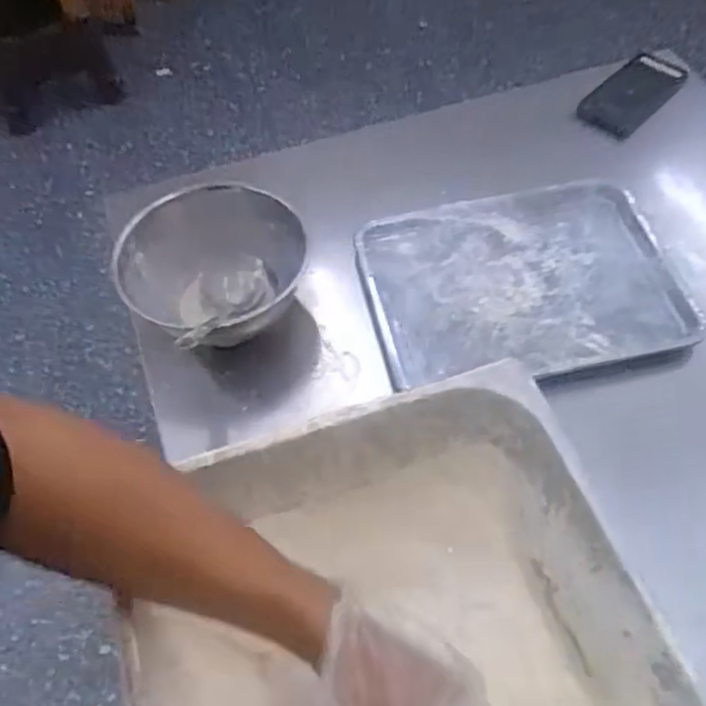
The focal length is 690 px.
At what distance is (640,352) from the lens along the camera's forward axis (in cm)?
67.3

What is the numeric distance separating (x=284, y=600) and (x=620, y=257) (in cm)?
53.4

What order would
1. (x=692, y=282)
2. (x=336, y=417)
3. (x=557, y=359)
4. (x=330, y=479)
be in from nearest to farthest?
1. (x=336, y=417)
2. (x=330, y=479)
3. (x=557, y=359)
4. (x=692, y=282)

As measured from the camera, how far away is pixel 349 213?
3.412 ft

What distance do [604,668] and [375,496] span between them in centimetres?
22.1

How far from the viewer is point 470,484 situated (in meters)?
0.56

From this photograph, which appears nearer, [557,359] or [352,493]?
[352,493]

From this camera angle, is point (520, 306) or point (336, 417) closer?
point (336, 417)

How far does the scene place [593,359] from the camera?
67.4cm

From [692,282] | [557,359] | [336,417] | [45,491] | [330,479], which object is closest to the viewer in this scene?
[45,491]

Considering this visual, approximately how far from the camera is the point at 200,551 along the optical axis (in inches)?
15.49

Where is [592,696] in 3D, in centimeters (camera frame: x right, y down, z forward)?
(18.3, 26.3, 51.1)

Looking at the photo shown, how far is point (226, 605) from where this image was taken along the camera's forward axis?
0.40m

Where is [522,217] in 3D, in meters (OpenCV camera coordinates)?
(0.189, -0.152, 0.780)

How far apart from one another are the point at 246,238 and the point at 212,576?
1.421ft

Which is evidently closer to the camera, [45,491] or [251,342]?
[45,491]

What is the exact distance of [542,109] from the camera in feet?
3.23

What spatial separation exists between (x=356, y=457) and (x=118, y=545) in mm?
213

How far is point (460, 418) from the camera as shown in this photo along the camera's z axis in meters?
0.53

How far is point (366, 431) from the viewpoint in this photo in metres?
0.53

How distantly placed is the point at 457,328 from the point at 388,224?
0.15m

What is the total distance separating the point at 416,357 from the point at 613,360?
0.630 ft

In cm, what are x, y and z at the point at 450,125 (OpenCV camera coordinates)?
(13.6, -31.3, 97.4)
